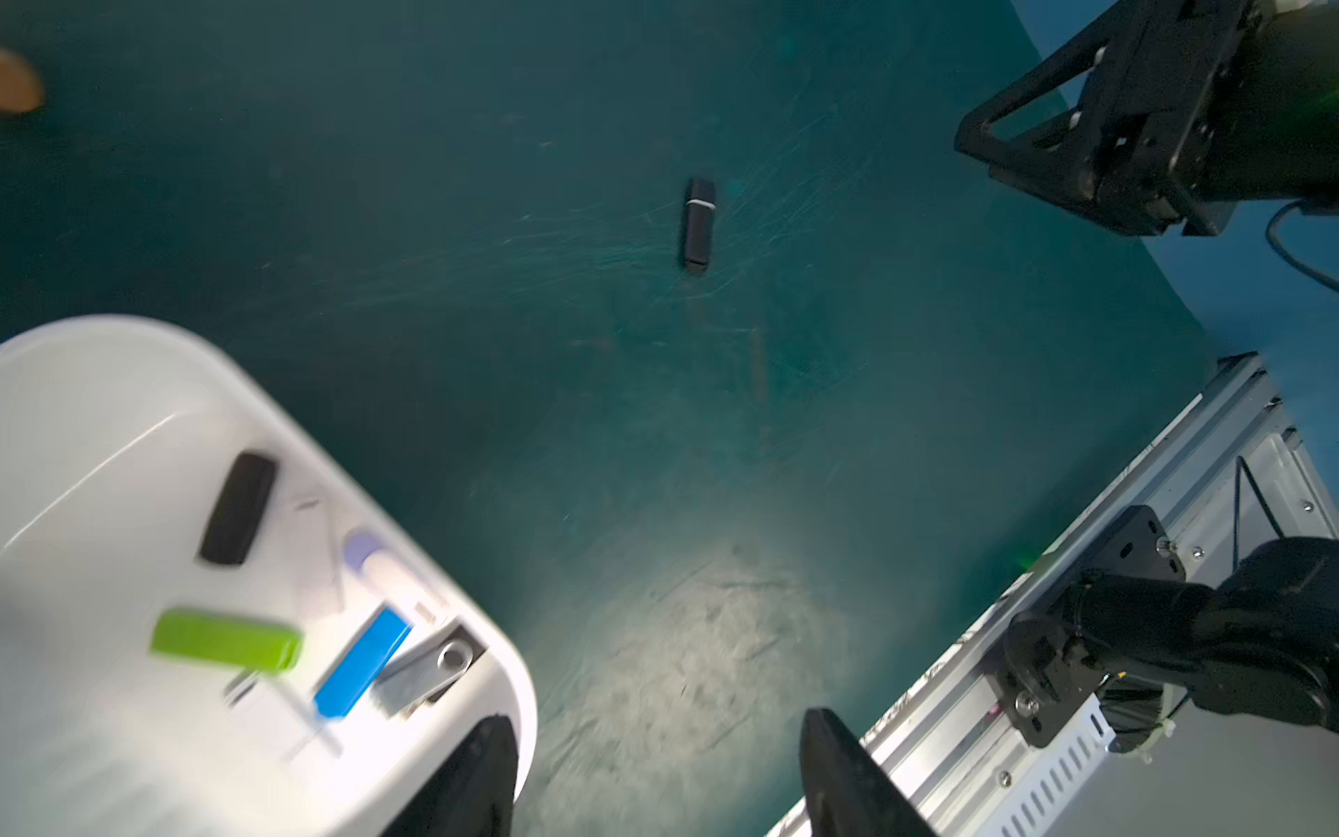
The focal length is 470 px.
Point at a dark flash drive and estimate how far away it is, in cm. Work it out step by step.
Position in the image: (699, 210)
Edge pixels: (692, 273), (703, 179)
Size in the image = √((703 − 692)² + (273 − 179)²) = 95 px
True size ≈ 6.1 cm
Depth = focal length × true size ÷ size in the image = 470 × 6.1 ÷ 95 = 30.2 cm
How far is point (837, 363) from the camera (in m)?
0.319
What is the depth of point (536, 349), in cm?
27.2
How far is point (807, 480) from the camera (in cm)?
30.5
